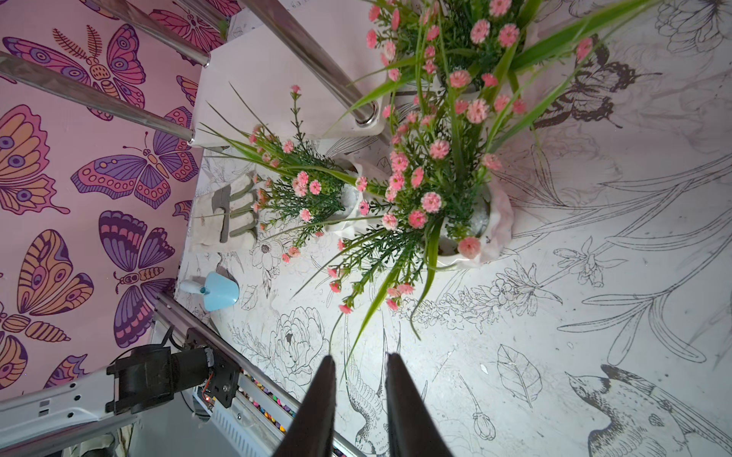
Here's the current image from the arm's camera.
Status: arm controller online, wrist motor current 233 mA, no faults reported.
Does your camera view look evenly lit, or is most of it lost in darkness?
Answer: It looks fairly evenly lit, with most of the scene easy to see.
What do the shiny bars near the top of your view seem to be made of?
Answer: They seem to be made of polished metal.
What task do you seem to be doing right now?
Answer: I seem to be tending or arranging potted flowers on a table, though the exact task isn't clear from one image.
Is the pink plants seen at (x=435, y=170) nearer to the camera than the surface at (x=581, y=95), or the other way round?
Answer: the pink plants seen at (x=435, y=170)
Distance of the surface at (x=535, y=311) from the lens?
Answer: 0.237 m
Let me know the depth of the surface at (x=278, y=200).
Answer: 0.249 m
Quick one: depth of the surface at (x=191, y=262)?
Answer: 0.624 m
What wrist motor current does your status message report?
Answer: The reported wrist motor current is 233 mA.
